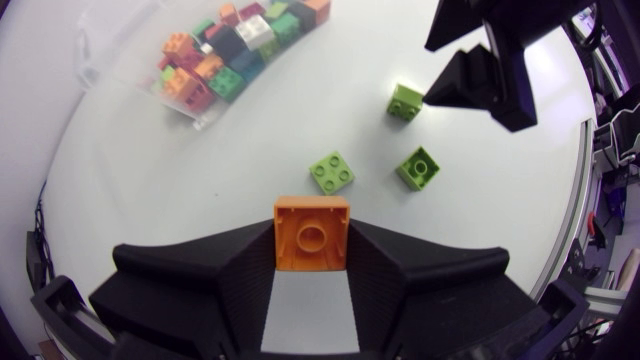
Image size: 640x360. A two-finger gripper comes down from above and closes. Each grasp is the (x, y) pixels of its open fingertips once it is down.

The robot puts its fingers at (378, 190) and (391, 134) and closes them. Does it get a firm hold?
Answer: No

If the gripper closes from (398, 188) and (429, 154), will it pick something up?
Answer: Yes

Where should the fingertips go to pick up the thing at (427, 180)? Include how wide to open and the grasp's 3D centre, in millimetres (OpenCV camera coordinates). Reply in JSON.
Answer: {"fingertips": [[407, 199], [419, 144]], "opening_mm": 59, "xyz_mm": [105, 8, 212]}

